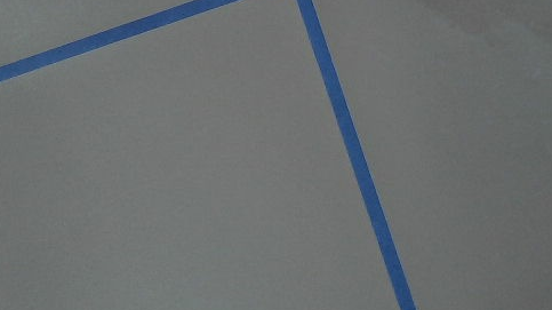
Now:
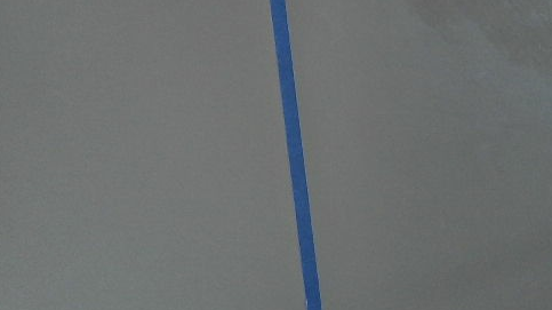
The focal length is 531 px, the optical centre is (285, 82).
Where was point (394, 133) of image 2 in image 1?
[461, 148]
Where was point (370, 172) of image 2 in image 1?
[445, 191]
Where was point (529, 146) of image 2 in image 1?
out of view
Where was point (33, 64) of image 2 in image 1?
[104, 150]
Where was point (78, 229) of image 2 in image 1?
[174, 299]
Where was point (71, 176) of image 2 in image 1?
[158, 249]
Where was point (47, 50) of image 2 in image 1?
[113, 135]
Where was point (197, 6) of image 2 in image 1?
[243, 64]
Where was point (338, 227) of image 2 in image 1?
[425, 252]
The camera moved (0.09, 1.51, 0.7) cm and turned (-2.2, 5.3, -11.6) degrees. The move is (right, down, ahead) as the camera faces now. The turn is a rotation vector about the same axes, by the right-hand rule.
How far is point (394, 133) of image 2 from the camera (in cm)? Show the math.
In image 1: (461, 148)
Lens distortion: small
Corrected for the turn = (461, 148) rotated by (2.2, -5.3, 11.6) degrees = (393, 154)
Disparity in y = 154 − 133 = 21 px
Pixels from centre = 154 − 82 = 72 px
Depth = (focal length × move down − pixels from centre × move ahead) ÷ disparity = (531 × 1.51 − 72 × 0.7) ÷ 21 = (801.81 − 50.4) ÷ 21 = 751.41 ÷ 21 = 35.8 cm
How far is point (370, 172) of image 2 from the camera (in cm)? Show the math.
In image 1: (445, 191)
Lens distortion: small
Corrected for the turn = (445, 191) rotated by (2.2, -5.3, 11.6) degrees = (370, 192)
Disparity in y = 192 − 172 = 20 px
Pixels from centre = 192 − 82 = 110 px
Depth = (focal length × move down − pixels from centre × move ahead) ÷ disparity = (531 × 1.51 − 110 × 0.7) ÷ 20 = (801.81 − 77) ÷ 20 = 724.81 ÷ 20 = 36.2 cm
